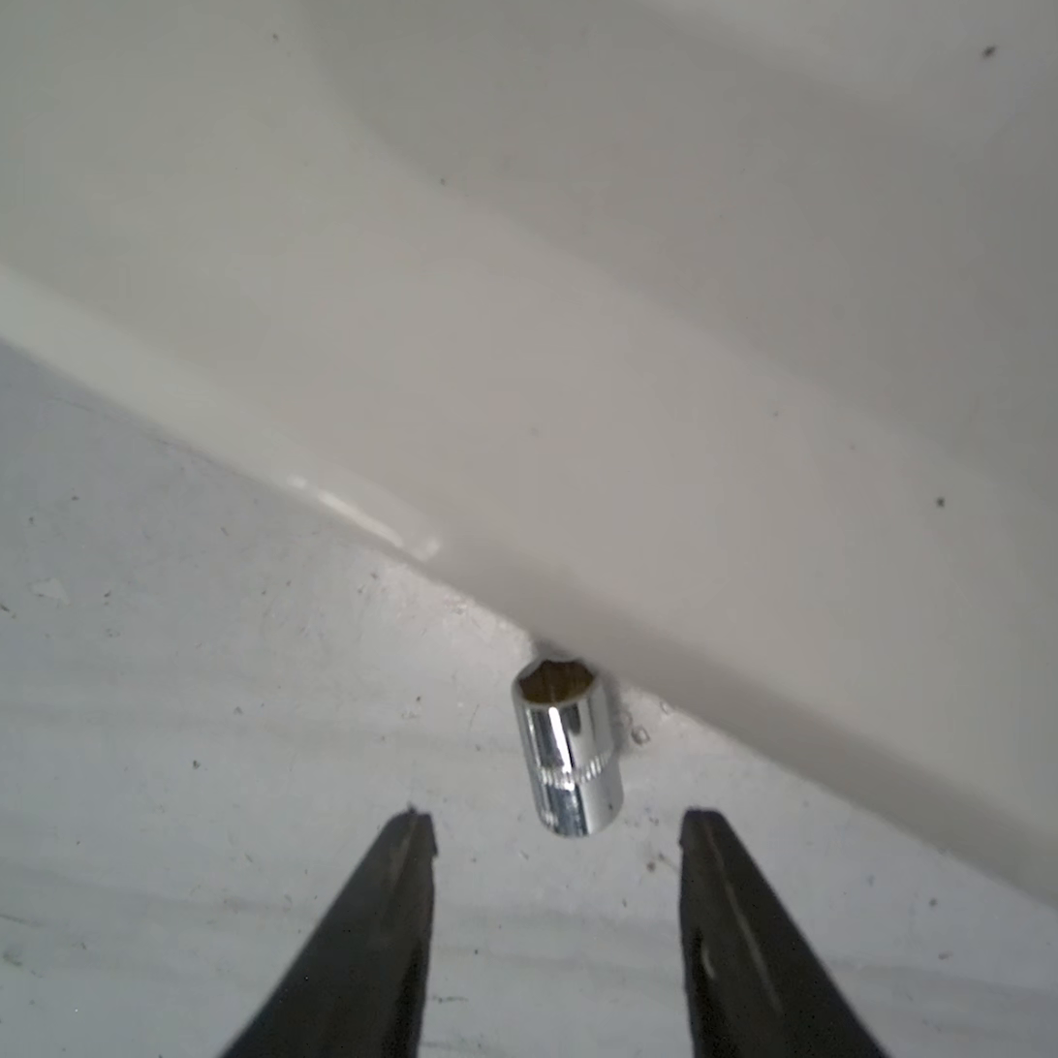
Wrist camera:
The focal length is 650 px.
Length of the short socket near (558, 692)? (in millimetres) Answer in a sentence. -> I'd put the short socket near (558, 692) at 36 mm.
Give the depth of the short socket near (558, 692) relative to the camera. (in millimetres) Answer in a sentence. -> It's about 118 mm away.
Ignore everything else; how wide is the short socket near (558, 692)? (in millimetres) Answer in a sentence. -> It measures about 17 mm.
